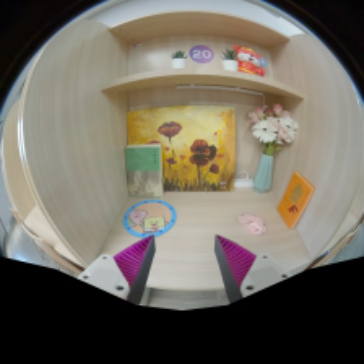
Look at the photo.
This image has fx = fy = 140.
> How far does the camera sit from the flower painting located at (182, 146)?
Roughly 62.0 cm.
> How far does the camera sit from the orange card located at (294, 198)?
Roughly 40.6 cm.
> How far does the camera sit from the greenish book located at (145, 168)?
Roughly 62.1 cm.
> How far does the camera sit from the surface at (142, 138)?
Roughly 62.6 cm.
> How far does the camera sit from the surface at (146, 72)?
Roughly 32.7 cm.
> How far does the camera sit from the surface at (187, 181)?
Roughly 66.6 cm.
